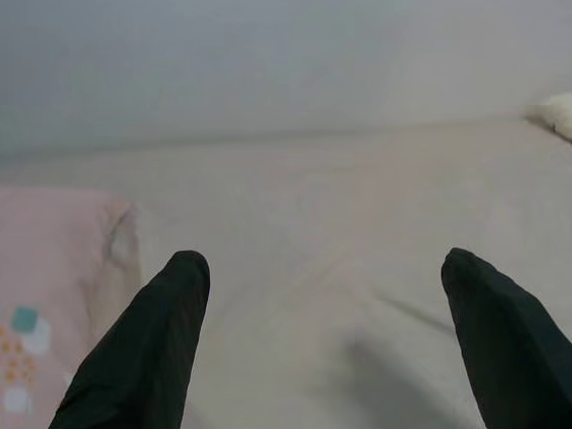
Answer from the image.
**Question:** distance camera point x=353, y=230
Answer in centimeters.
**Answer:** approx. 61.0 cm

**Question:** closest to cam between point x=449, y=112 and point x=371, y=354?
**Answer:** point x=371, y=354

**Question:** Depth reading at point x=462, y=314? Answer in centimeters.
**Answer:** approx. 9.2 cm

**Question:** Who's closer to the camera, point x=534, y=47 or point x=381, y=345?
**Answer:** point x=381, y=345

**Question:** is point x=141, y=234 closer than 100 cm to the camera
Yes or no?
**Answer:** yes

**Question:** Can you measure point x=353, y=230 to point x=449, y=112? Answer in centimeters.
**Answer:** approx. 48.5 cm

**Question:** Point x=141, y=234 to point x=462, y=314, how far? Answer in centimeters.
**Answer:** approx. 56.2 cm

